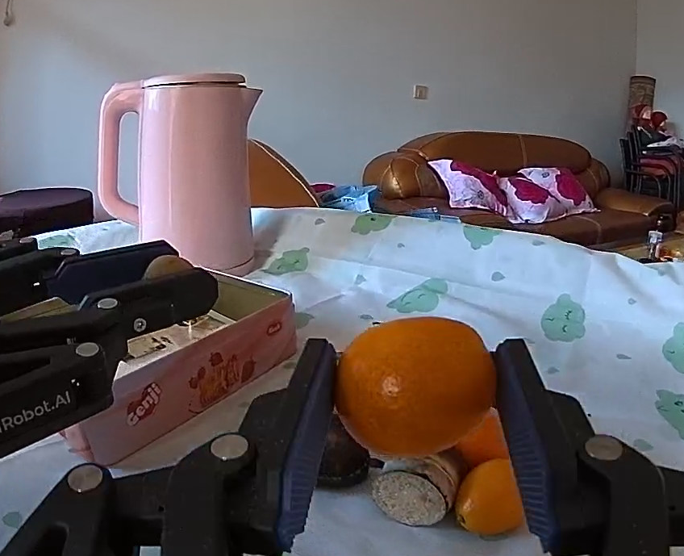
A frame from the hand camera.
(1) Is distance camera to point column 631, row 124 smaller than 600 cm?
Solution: Yes
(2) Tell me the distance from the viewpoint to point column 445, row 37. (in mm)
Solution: 2962 mm, roughly.
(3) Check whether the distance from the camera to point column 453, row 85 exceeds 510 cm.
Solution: No
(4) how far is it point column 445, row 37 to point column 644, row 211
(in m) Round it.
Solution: My estimate is 1.85 m.
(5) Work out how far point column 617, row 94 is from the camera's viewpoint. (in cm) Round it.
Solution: The depth is 381 cm.
